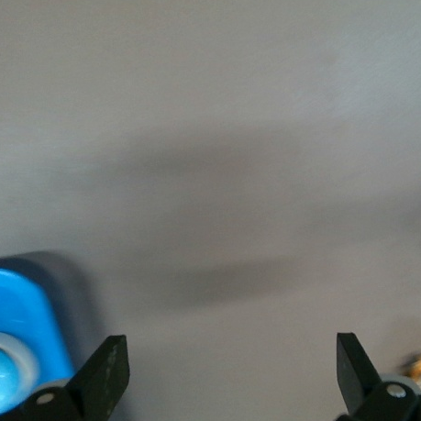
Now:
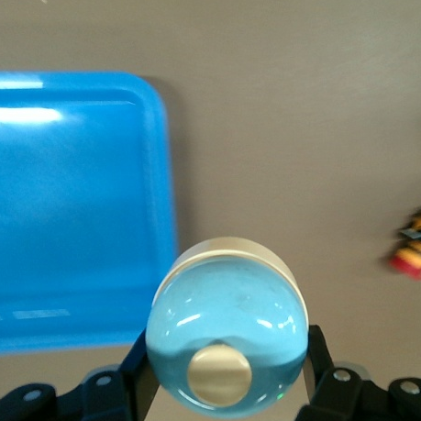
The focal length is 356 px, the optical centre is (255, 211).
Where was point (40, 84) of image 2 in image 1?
out of view
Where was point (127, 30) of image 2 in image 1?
[4, 207]
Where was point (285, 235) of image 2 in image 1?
[236, 401]
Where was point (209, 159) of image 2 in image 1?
[126, 328]
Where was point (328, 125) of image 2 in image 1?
[262, 273]
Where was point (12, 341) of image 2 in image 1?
out of view
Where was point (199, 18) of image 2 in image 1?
[78, 180]
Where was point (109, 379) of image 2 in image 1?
on the gripper
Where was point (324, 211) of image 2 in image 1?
[279, 371]
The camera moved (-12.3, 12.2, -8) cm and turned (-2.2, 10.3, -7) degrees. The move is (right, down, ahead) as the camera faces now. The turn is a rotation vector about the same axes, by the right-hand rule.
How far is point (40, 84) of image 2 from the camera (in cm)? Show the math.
In image 1: out of view, so can't triangulate
Depth by eye ≈ 28.6 cm
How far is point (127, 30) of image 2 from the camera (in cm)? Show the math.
In image 1: (4, 207)
Lens distortion: small
Corrected for the turn = (4, 207) rotated by (2.2, -10.3, 7) degrees = (-104, 151)
Disparity in x = -104 - 127 = -231 px
Pixels from centre = -104 - 255 = -359 px
Depth = (focal length * move right - pixels from centre * move ahead) / disparity = (356 * (-12.3) - (-359) * (-8)) / (-231) = (-4378.8 - 2872) / (-231) = -7250.8 / (-231) = 31.4 cm
